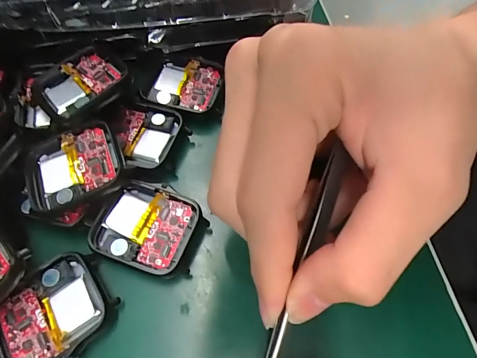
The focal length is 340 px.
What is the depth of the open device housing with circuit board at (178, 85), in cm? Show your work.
Edges: (152, 86), (222, 86)
True size ≈ 3.9 cm
Size in the image = 222 - 152 = 70 px
Depth = focal length * true size / size in the image = 340 * 3.9 / 70 = 18.9 cm
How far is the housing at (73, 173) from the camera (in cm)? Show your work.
Edges: (26, 188), (120, 151)
True size ≈ 4.7 cm
Size in the image = sqrt((120 - 26)^2 + (188 - 151)^2) = 101 px
Depth = focal length * true size / size in the image = 340 * 4.7 / 101 = 15.8 cm
